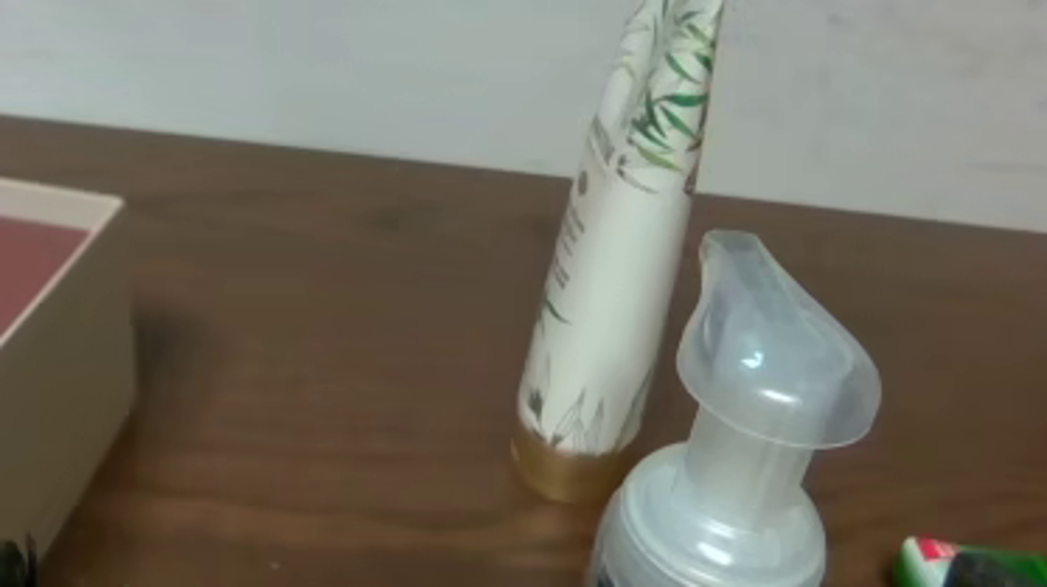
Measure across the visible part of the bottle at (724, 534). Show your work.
Real size ≈ 4.1 cm
Edge pixels: (611, 505), (823, 560)
Apparent size = √((823 - 611)² + (560 - 505)²) = 219 px
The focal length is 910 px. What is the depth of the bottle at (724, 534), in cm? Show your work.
Distance = focal length × real size / apparent size = 910 × 4.1 / 219 = 17.0 cm
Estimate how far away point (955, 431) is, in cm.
43.1
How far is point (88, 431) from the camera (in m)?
0.32
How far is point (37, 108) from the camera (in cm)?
58.9
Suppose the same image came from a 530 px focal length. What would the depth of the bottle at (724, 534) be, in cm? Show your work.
Distance = focal length × real size / apparent size = 530 × 4.1 / 219 = 9.9 cm
